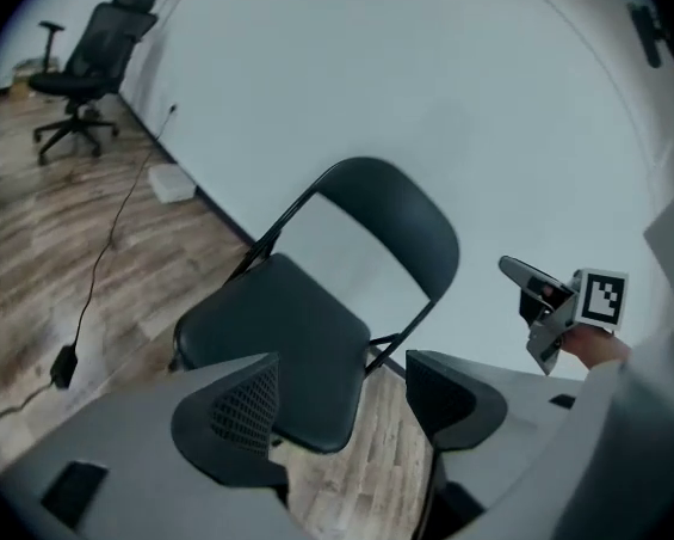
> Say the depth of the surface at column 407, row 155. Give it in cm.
55.5 cm.
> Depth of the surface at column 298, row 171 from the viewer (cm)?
69.2 cm.
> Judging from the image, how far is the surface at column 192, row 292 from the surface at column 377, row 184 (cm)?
75.9 cm.
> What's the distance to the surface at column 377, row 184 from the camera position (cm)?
36.8 cm.
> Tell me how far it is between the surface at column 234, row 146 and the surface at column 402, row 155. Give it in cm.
76.9 cm.
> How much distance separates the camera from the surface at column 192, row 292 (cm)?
61.2 cm.
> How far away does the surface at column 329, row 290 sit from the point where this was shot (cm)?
91.9 cm.
